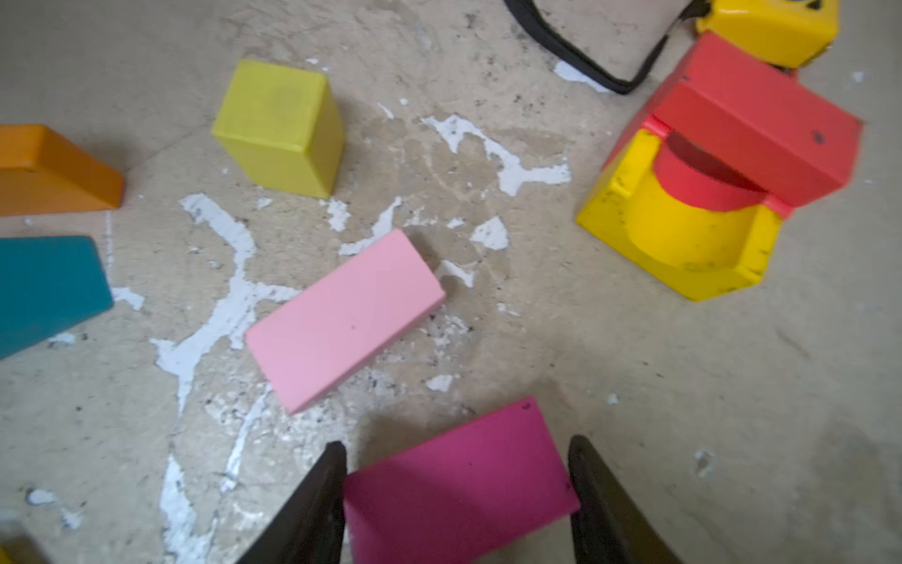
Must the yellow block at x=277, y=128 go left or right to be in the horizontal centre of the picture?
right
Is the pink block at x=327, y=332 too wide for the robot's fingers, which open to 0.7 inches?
yes
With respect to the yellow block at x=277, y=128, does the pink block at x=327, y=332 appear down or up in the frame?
down
